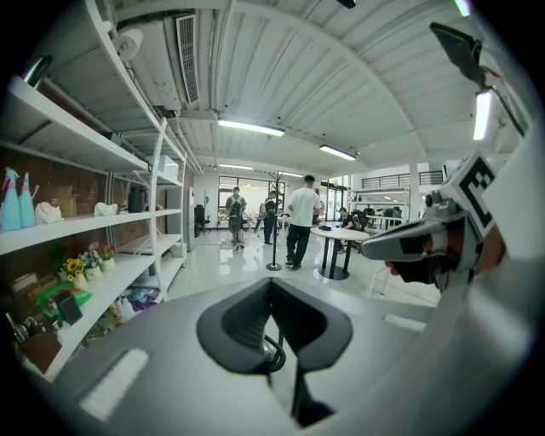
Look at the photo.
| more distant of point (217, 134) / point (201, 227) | point (201, 227) |
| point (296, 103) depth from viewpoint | 1.70 metres |
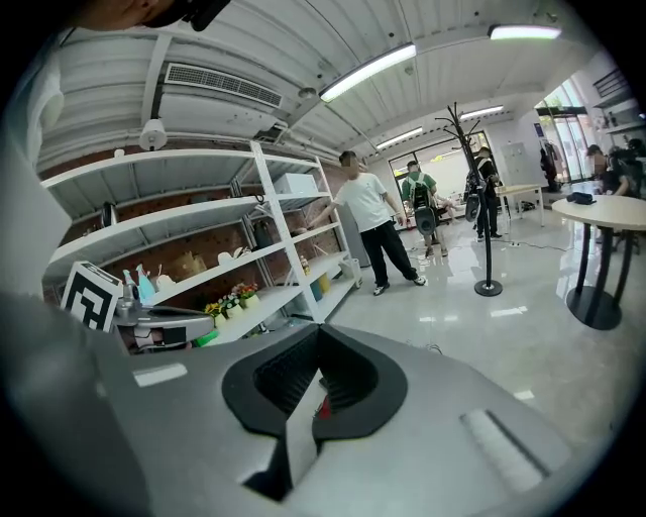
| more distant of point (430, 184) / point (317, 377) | point (430, 184) |
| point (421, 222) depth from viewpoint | 2.13 metres |
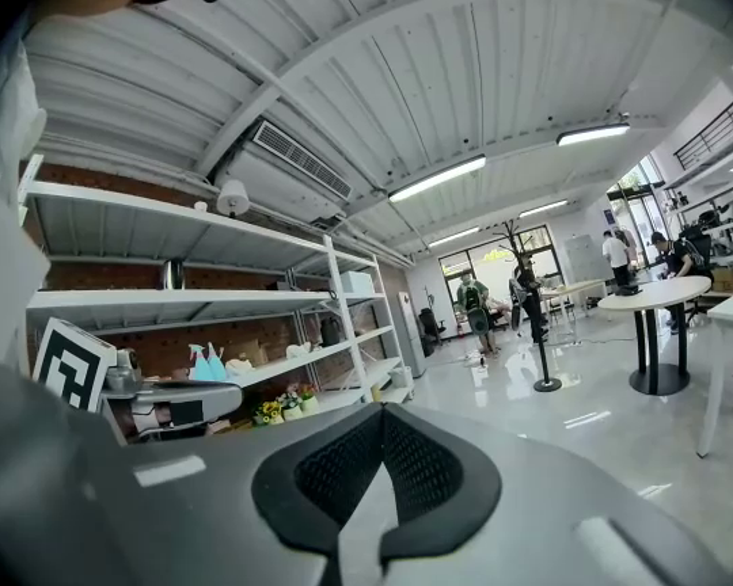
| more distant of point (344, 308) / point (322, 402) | point (344, 308) |
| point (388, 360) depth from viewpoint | 2.42 metres |
